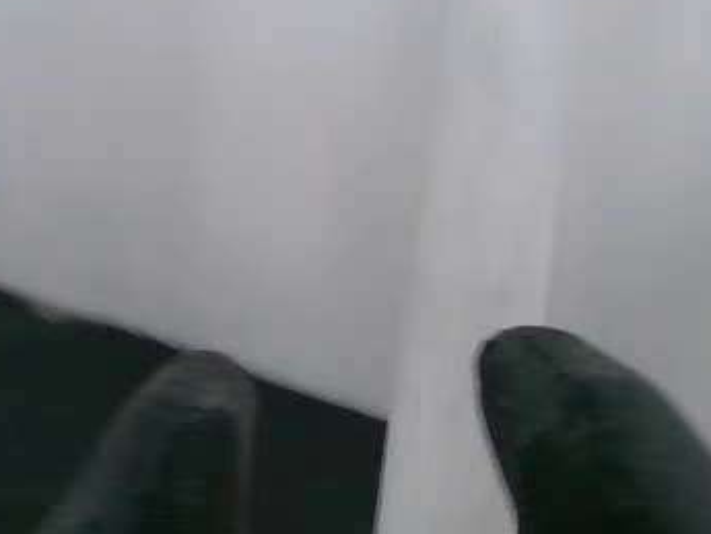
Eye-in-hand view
The real-world distance between the spot at pixel (582, 396) and the spot at pixel (322, 36) is approximately 29.2 inches.
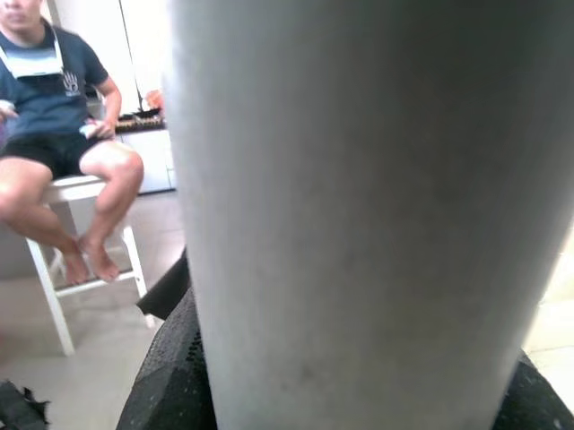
The real-world distance between the leg near (359, 206) and the spot at pixel (528, 17) is approximately 1.0 inches.
